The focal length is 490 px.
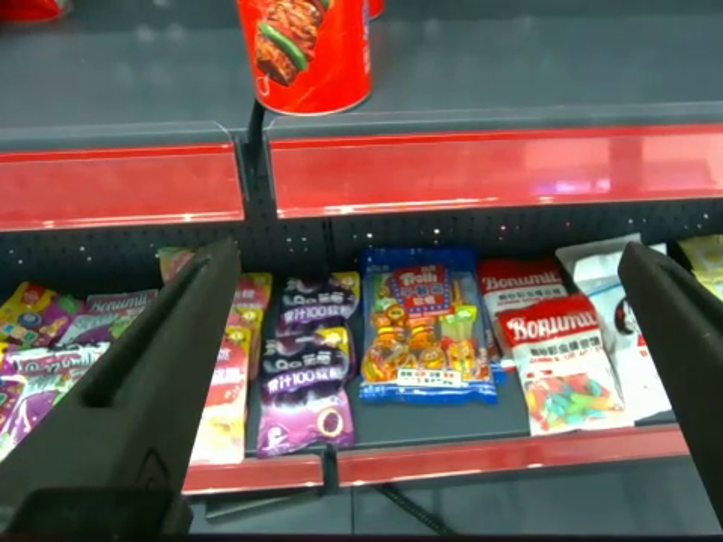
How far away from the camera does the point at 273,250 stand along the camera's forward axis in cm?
71.3

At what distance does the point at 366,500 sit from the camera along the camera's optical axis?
0.873m

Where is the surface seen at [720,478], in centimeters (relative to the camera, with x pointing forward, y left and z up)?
(8.4, -6.6, -3.8)

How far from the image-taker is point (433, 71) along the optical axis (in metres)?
0.291

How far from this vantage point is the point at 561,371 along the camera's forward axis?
57.1 cm

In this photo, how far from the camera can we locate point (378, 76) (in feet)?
0.945

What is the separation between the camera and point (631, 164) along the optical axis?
24.9 cm

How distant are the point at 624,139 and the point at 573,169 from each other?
0.097ft

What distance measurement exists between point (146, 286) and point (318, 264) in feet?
0.853

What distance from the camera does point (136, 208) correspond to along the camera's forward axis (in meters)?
0.262

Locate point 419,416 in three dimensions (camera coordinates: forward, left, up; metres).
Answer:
(0.561, -0.069, -0.170)

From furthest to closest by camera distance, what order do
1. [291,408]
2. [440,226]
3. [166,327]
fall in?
[440,226]
[291,408]
[166,327]

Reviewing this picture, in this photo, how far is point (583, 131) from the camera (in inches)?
9.57

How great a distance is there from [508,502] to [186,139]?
33.85 inches

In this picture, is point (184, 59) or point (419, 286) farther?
point (419, 286)

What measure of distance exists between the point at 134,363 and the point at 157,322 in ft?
0.035

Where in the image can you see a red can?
[303, 44]
